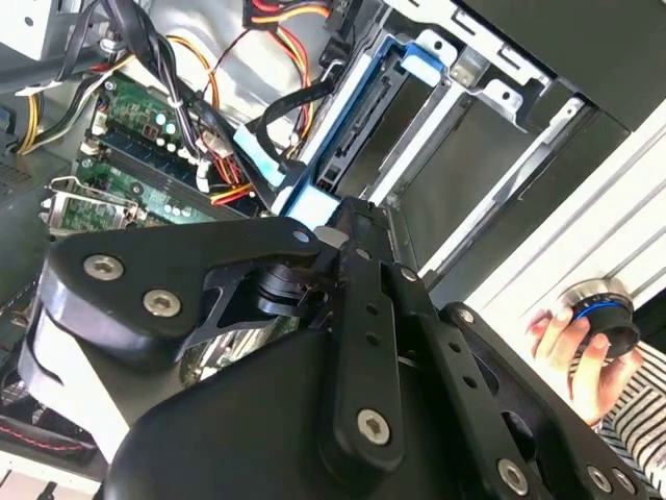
Distance, the spot at pixel 224,110 to the disk located at 360,123?
A. 12.3cm B. 18.8cm
B.
distance from camera to the disk located at 360,123?
A. 18.4cm B. 40.2cm C. 87.5cm
A.
What is the direct line distance between the spot at pixel 481,68 and the spot at pixel 432,419?
A. 30.1cm B. 15.0cm
B.
Can you tell me which is farther away, the spot at pixel 481,68 or the spot at pixel 237,249?
A. the spot at pixel 481,68 B. the spot at pixel 237,249
A.
